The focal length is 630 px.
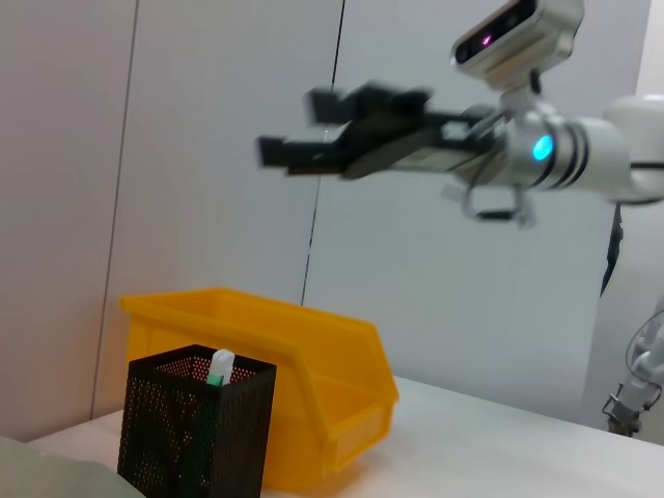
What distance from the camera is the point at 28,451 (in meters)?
0.387

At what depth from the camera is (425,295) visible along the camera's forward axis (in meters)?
0.898

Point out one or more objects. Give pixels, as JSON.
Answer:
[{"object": "trash can", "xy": [311, 353]}]

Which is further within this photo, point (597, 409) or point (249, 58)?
point (597, 409)

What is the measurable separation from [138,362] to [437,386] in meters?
0.566

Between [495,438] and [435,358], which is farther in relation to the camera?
[435,358]

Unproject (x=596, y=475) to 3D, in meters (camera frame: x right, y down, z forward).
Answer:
(0.267, 0.221, 0.629)

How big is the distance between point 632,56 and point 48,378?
765 millimetres

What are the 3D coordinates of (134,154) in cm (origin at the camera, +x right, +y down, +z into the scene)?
(-17.8, -9.1, 59.3)

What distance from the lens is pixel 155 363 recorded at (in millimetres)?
429

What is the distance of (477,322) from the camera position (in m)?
0.875

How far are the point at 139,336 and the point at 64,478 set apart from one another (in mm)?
183

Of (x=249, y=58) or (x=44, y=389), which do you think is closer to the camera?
(x=44, y=389)

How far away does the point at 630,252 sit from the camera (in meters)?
2.408

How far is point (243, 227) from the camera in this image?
78.2 cm

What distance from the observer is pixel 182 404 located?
39.1 cm

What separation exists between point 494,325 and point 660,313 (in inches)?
52.23

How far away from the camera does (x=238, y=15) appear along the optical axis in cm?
70.6
